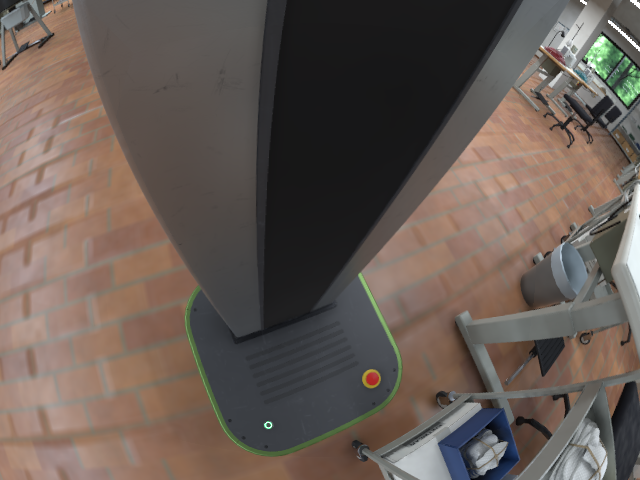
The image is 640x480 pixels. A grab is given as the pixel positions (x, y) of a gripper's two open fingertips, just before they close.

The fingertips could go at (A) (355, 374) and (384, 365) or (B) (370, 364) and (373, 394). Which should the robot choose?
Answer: B

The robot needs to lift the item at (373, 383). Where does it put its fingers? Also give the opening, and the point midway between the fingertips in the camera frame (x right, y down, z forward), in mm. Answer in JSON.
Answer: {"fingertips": [[357, 383], [386, 374]], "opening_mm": 78, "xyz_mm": [126, 336, 602]}

